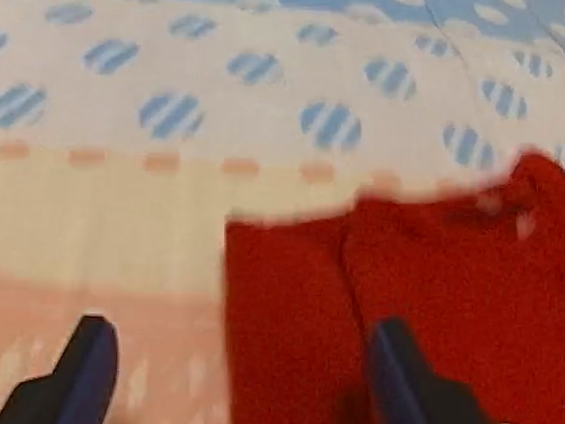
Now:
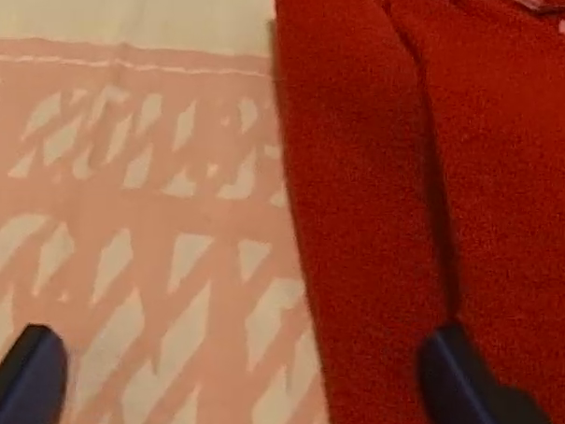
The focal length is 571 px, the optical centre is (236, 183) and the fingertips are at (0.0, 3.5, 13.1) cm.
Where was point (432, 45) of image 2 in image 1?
[383, 293]
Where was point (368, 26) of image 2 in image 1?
[314, 285]
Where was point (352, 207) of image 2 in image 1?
out of view
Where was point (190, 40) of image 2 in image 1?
[143, 282]
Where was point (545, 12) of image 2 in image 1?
[504, 214]
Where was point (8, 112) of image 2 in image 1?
out of view
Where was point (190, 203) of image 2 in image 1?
out of view
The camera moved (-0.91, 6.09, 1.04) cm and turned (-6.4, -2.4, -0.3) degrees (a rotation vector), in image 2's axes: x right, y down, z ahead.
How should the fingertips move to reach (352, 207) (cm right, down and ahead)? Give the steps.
Same point in image 1: out of view, so can't triangulate
Estimated depth ≈ 13.6 cm
Right of the camera = (x - centre x) × depth / focal length = (352 - 236) × 13.6 / 571 = 2.8 cm
Down from the camera = (y - centre y) × depth / focal length = (207 - 183) × 13.6 / 571 = 0.6 cm
Offset = (right, down, depth) - fingertips = (2.8, 0.6, 13.6) - (0.0, 3.5, 13.1) = (2.8, -2.9, 0.5) cm
Between the fingers? no
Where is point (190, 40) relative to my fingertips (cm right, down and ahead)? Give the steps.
Same point in image 1: (143, 282)
Lens distortion: small
With the camera's turn undone = (143, 282) rotated by (6.4, 2.4, 0.3) degrees = (168, 216)
Parallax in y = 216 - 40 = 176 px
Pixels from centre = 216 - 183 = 33 px
Depth = (focal length × move down - pixels from centre × move ahead) / parallax = (571 × 6.09 - 33 × 1.04) / 176 = (3477.39 - 34.32) / 176 = 3443.07 / 176 = 19.6 cm
Right of the camera = (x - centre x) × depth / focal length = (190 - 236) × 19.6 / 571 = -1.6 cm
Down from the camera = (y - centre y) × depth / focal length = (40 - 183) × 19.6 / 571 = -4.9 cm
Offset = (right, down, depth) - fingertips = (-1.6, -4.9, 19.6) - (0.0, 3.5, 13.1) = (-1.6, -8.4, 6.5) cm
Between the fingers? no
